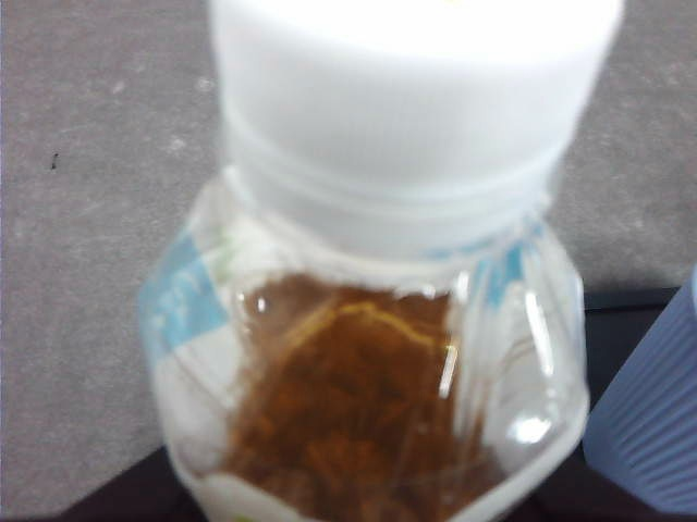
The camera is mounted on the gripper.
[request] Depth reading at the surface at (543, 56), in centimetres? Tell me briefly.
[reply] I'd say 40.9 centimeters.
[request] I need the actual distance from the surface at (263, 497) to the surface at (468, 56), not the on-screen one. Use centimetres. Tell me briefly.
[reply] Roughly 35.5 centimeters.
[request] At what distance from the camera does the surface at (228, 152) appear, in centimetres? Tell me briefly.
[reply] Its depth is about 35.3 centimeters.
[request] Give the depth of the surface at (577, 361) relative to the camera. Use centimetres. Tell me briefly.
[reply] It's 25.3 centimeters away.
[request] Checking: how far is the surface at (468, 56) from my camera right now, in centimetres? Tell me briefly.
[reply] That's 37.0 centimeters.
[request] For my depth test, please say which of the surface at (163, 317) and the surface at (263, 497) is the farther object. Tell me briefly.
[reply] The surface at (163, 317) is further.
